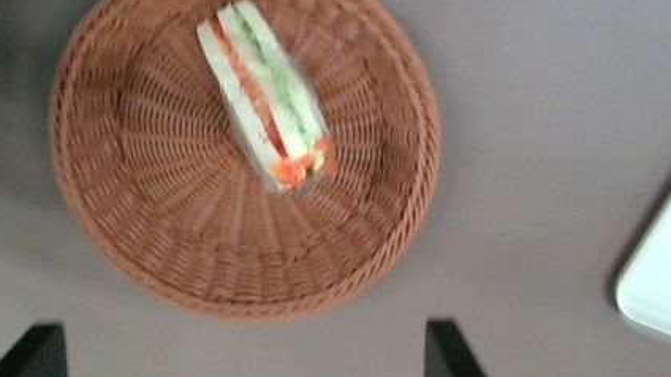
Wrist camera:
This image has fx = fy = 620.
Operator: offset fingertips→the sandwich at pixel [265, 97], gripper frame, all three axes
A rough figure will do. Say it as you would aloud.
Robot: Left by three centimetres, up by three centimetres, forward by twenty-five centimetres
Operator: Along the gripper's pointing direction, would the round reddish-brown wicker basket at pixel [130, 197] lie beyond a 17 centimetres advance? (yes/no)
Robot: Yes
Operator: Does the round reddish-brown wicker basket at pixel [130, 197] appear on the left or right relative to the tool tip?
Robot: Left
